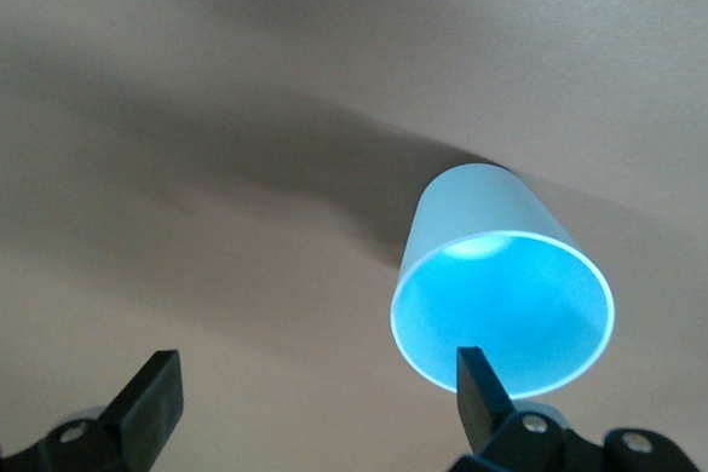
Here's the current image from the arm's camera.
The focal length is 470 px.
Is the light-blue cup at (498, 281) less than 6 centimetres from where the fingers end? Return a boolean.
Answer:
false
